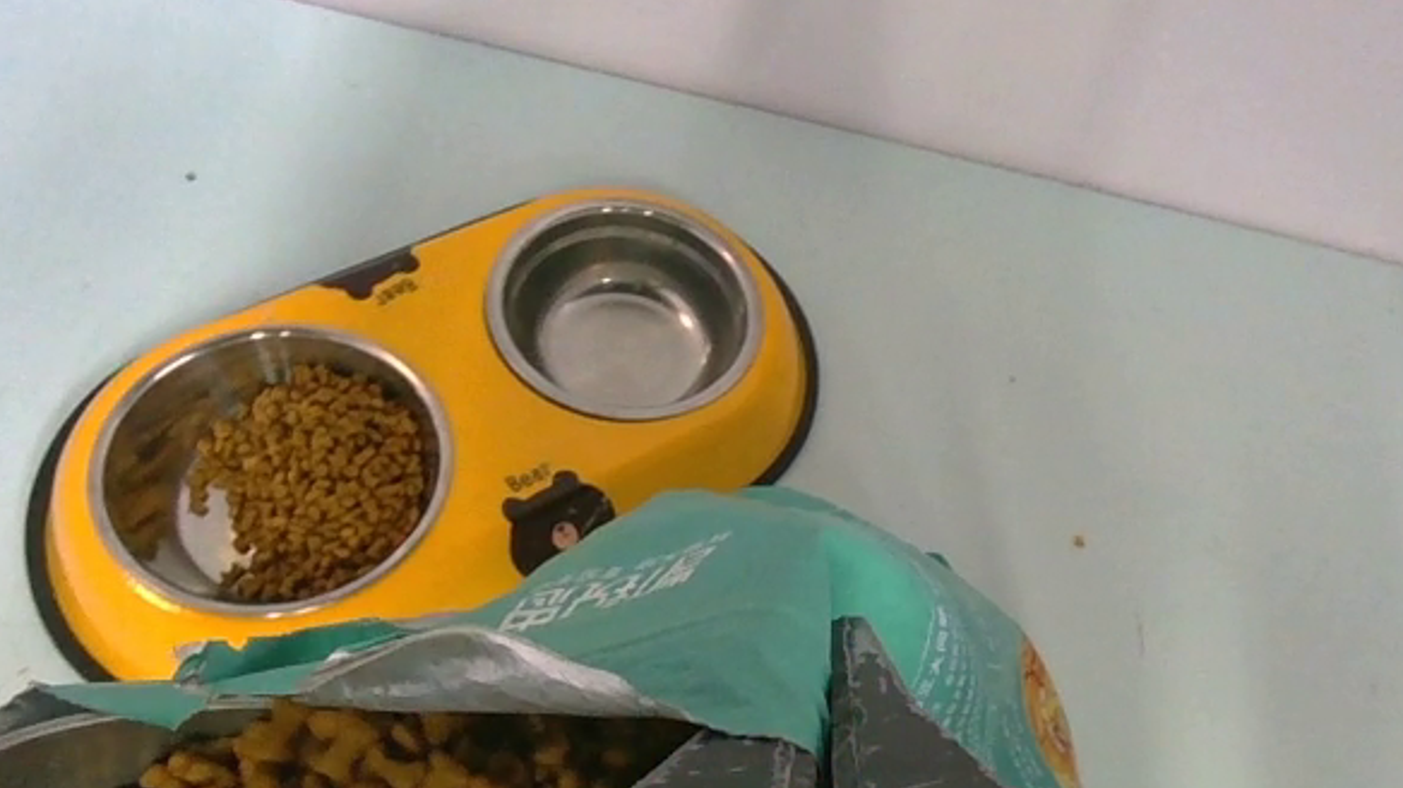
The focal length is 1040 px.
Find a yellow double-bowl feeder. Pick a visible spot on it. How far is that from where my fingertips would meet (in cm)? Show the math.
Where the fingertips would meet: at (829, 639), depth ≈ 14.9 cm
Yellow double-bowl feeder: at (580, 335), depth ≈ 53.8 cm
Forward = object depth - fingertip depth = 53.8 - 14.9 = 38.9 cm
Right of the fingertips ≈ -13.1 cm
Down from the fingertips ≈ -11.4 cm
Straight-line distance = sqrt(forward^2 + right^2 + down^2) = sqrt(38.9^2 + (-13.1)^2 + (-11.4)^2) = 42.6 cm
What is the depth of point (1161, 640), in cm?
54.8
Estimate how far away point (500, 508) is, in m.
0.447
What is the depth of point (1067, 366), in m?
0.615
